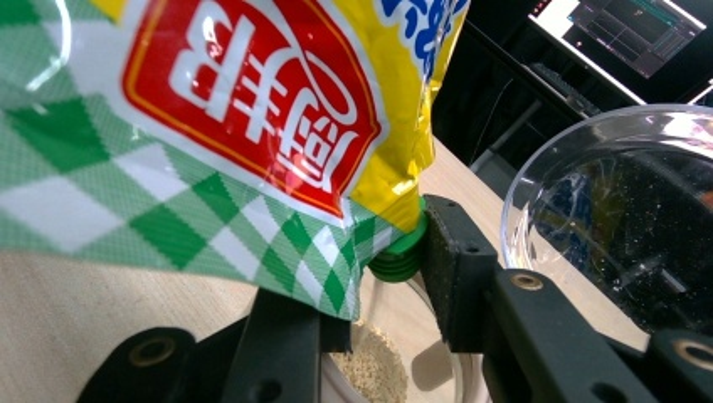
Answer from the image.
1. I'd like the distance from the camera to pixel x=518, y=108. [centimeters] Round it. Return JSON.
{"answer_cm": 178}
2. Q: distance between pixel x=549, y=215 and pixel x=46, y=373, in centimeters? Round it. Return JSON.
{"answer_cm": 20}
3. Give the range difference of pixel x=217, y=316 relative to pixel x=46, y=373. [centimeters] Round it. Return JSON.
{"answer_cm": 5}
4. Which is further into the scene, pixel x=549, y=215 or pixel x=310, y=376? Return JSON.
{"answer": "pixel x=549, y=215"}
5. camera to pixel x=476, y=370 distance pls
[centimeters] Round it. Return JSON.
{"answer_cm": 10}
